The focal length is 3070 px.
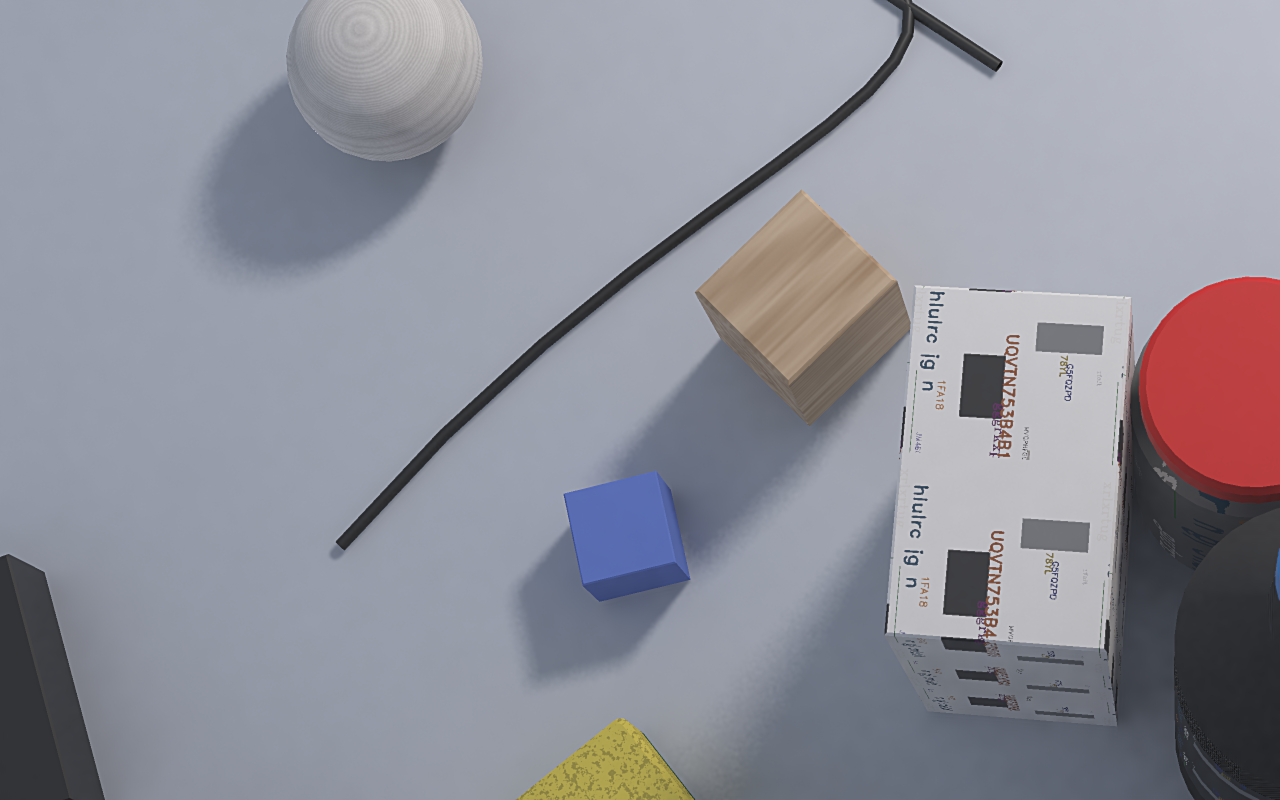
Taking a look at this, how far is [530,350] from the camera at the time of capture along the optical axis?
1.045 m

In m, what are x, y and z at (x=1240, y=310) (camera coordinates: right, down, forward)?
(0.171, -0.026, 0.877)

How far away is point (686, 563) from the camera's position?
40.19 inches

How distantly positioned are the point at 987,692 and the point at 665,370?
0.563 feet

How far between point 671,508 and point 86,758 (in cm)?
21.4

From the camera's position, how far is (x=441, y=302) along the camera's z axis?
105.9 cm

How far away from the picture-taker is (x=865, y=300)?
38.27 inches

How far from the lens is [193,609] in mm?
1048

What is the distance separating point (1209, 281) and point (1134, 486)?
7.3 centimetres

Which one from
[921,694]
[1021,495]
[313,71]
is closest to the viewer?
[1021,495]

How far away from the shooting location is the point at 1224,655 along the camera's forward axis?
775mm

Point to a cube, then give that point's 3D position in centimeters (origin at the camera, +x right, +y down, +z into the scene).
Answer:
(626, 536), at (-0.4, 4.4, 99.6)

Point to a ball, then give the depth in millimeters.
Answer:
(384, 73), 1015 millimeters

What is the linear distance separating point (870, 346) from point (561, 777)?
0.567ft

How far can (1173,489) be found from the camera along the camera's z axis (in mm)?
888

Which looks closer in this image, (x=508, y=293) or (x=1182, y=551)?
(x=1182, y=551)

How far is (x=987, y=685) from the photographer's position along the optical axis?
0.925m

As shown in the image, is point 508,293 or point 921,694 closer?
point 921,694

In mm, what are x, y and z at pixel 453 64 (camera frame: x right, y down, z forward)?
(-62, -112, 1025)
